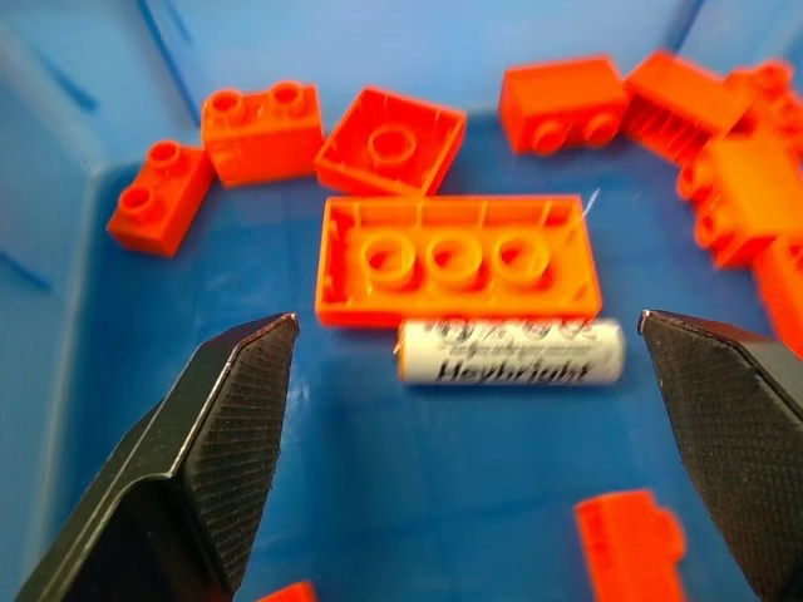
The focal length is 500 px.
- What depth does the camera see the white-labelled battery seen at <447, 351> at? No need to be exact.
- roughly 0.11 m
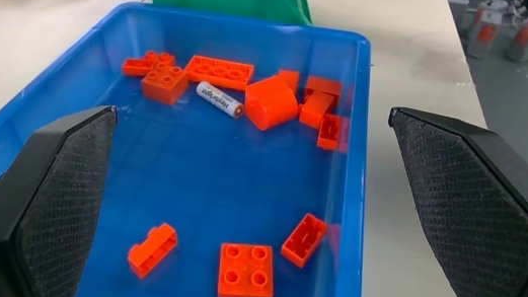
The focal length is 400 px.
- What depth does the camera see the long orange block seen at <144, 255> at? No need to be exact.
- roughly 0.22 m
